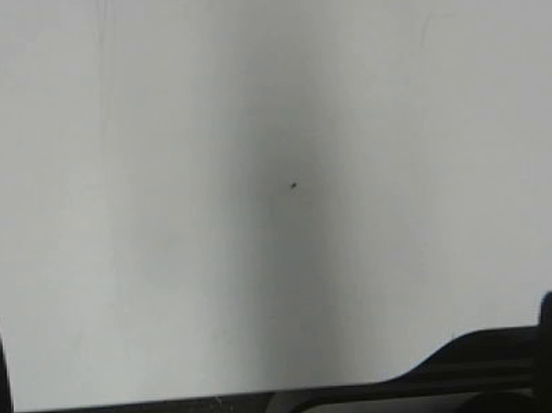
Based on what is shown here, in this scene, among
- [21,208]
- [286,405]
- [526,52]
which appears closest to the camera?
[21,208]

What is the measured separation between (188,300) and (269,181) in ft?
0.248

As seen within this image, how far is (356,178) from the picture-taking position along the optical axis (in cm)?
36.4

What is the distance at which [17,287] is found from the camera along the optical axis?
0.346 meters

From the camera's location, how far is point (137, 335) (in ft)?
1.151

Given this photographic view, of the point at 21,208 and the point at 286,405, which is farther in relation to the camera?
the point at 286,405

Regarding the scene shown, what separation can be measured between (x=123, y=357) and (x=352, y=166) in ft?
0.512

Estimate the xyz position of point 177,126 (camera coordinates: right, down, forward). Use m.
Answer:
(-0.052, -0.042, 0.355)

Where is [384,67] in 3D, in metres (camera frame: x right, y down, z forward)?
(0.059, -0.076, 0.366)

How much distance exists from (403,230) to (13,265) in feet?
0.670

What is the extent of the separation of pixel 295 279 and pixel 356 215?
48 mm

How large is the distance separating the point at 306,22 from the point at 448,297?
0.167 m

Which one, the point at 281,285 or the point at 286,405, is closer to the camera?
the point at 281,285

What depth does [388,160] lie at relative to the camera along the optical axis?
0.366 meters

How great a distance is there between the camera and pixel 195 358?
1.160ft

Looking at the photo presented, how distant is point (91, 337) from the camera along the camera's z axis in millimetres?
349

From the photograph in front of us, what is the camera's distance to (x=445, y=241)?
36.8 cm

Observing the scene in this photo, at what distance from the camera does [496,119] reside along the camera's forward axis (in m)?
0.372

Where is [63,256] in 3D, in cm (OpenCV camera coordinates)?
(-10.9, 2.6, 34.9)

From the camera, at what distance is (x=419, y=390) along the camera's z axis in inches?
32.16

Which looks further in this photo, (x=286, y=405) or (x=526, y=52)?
(x=286, y=405)

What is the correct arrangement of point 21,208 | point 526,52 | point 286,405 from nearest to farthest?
point 21,208 < point 526,52 < point 286,405

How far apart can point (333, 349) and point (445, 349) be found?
0.500 meters
